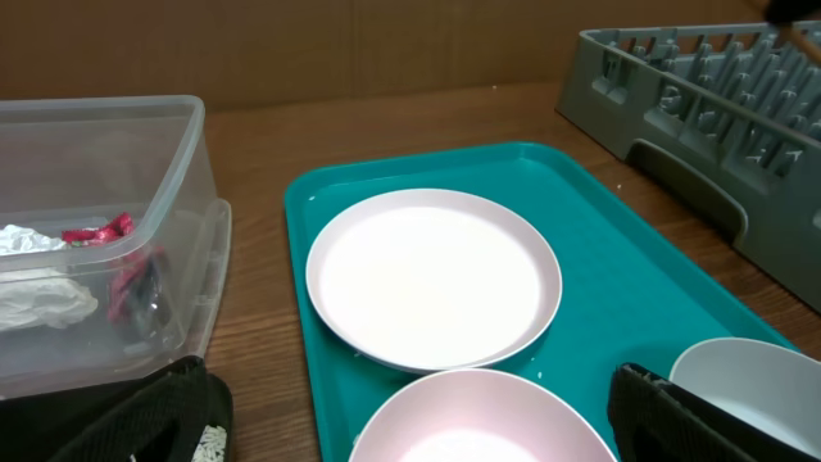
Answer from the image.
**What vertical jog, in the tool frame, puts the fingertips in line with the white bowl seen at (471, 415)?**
Down: 10.7 cm.

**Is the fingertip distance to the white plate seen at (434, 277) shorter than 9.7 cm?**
No.

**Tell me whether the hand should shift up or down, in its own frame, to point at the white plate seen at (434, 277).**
Down.

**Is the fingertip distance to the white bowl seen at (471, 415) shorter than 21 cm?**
Yes.

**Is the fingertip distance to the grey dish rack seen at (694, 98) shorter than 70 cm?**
Yes.

